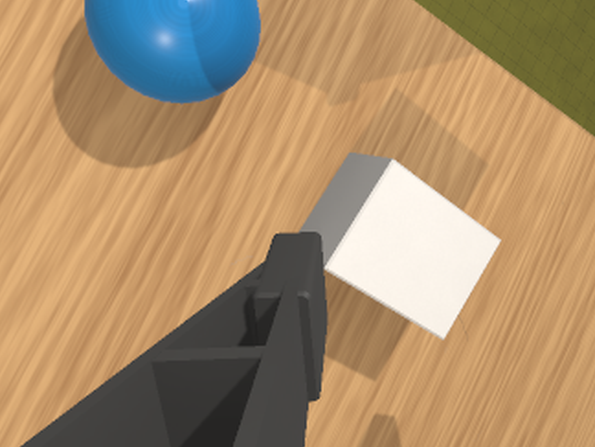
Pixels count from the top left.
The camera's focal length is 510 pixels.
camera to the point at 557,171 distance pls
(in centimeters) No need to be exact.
19 cm

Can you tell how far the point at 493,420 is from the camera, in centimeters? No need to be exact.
20 cm

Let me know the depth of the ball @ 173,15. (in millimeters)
108 mm

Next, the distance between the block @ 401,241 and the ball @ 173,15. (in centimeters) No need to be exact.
8 cm

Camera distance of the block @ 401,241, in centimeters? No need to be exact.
14 cm

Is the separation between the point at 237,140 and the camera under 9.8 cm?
no

